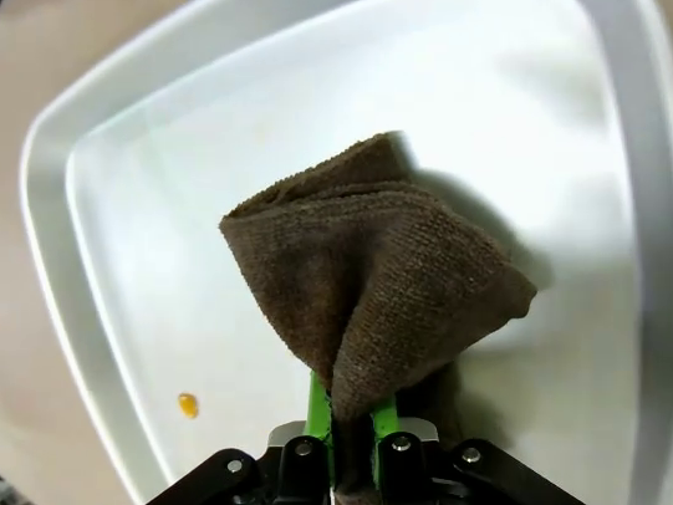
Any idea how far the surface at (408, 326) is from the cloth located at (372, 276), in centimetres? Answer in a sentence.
The surface at (408, 326) and the cloth located at (372, 276) sit about 1.6 cm from each other.
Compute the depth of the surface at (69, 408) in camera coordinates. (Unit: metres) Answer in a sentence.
In camera coordinates, the surface at (69, 408) has a depth of 0.322 m.
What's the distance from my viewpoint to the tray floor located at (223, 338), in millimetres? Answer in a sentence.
The distance from the camera to the tray floor located at (223, 338) is 202 mm.
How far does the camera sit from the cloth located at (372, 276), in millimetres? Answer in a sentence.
The cloth located at (372, 276) is at a depth of 117 mm.
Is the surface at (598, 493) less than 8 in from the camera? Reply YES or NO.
YES
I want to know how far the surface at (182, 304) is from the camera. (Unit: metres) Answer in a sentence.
Seen from the camera, the surface at (182, 304) lies at a depth of 0.209 m.
